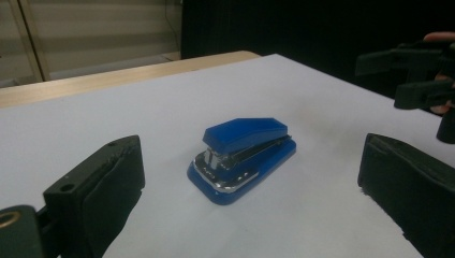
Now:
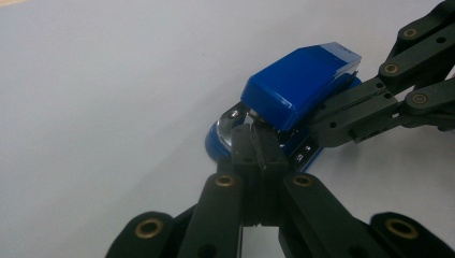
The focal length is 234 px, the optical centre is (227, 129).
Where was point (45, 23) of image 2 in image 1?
[103, 102]
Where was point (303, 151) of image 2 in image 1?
[243, 175]
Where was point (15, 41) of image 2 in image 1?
[86, 112]
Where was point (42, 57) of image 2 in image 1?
[99, 121]
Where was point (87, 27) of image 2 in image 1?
[126, 105]
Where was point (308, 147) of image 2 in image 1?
[246, 173]
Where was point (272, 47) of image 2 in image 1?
hidden
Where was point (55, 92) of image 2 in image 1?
[104, 140]
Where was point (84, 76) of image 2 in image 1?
[121, 132]
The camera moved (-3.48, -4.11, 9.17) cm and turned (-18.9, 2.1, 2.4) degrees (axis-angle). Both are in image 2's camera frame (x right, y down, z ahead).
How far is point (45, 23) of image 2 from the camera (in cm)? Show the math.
Match in image 1: (103, 102)
Lens distortion: small
With the camera's turn undone = (103, 102) rotated by (18.9, -2.1, -2.4) degrees = (76, 22)
Disparity in x = 76 - 45 = 31 px
Pixels from centre = 76 - 227 = -151 px
Depth = (focal length * move right - pixels from centre * move ahead) / disparity = (234 * (-3.48) - (-151) * 9.17) / 31 = (-814.32 - (-1384.67)) / 31 = 570.35 / 31 = 18.4 cm
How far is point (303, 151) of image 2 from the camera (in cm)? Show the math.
Match in image 1: (243, 175)
Lens distortion: small
With the camera's turn undone = (243, 175) rotated by (18.9, -2.1, -2.4) degrees = (234, 97)
Disparity in x = 234 - 303 = -69 px
Pixels from centre = 234 - 227 = 7 px
Depth = (focal length * move right - pixels from centre * move ahead) / disparity = (234 * (-3.48) - 7 * 9.17) / (-69) = (-814.32 - 64.19) / (-69) = -878.51 / (-69) = 12.7 cm
